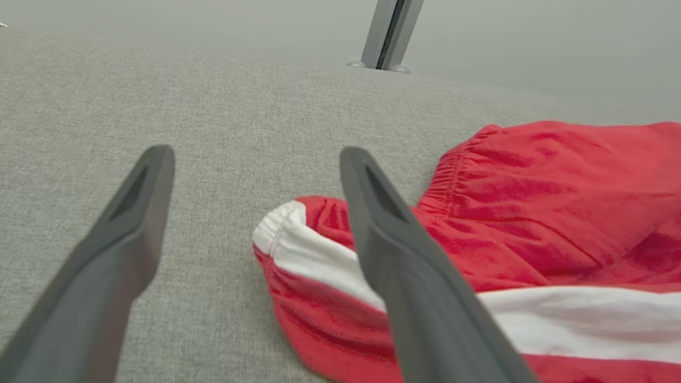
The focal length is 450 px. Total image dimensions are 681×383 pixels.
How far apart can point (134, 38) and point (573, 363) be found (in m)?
0.668

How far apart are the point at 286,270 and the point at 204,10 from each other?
57.4 cm

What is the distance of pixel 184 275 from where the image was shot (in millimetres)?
191

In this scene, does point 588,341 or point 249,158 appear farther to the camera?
point 249,158

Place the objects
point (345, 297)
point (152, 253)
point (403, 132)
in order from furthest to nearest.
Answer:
point (403, 132)
point (345, 297)
point (152, 253)

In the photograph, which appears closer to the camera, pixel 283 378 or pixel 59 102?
pixel 283 378

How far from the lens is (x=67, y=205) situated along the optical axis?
201mm

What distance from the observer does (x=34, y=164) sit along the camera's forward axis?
0.705ft

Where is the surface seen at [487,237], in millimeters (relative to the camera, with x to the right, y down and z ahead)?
(62, 19, 204)

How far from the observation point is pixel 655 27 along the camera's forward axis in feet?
2.453

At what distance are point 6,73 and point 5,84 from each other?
2.0cm

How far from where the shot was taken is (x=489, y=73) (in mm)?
771

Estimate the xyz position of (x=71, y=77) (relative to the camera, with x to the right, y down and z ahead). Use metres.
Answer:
(-0.197, -0.082, 0.293)

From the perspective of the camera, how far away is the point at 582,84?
0.806m

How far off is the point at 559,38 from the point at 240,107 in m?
0.640

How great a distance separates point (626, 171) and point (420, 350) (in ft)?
0.799

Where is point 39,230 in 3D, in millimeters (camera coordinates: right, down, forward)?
(-137, 19, 187)

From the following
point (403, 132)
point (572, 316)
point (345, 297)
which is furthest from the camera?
point (403, 132)

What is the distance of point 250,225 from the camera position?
220 mm

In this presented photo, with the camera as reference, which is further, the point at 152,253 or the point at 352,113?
the point at 352,113

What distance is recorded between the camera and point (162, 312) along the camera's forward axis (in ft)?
0.579

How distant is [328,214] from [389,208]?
0.085 meters

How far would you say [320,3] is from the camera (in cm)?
64.2
